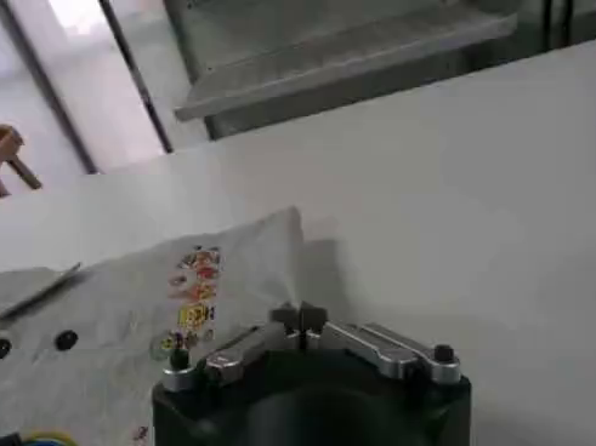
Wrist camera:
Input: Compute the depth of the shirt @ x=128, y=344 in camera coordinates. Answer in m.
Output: Approximately 0.252m
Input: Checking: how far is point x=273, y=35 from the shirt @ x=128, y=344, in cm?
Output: Approximately 131.4cm
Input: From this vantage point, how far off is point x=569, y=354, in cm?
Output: Approximately 18.6cm
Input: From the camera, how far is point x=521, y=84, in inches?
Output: Approximately 18.7in
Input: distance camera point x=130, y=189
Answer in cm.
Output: Approximately 51.4cm
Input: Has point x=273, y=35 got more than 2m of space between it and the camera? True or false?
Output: False
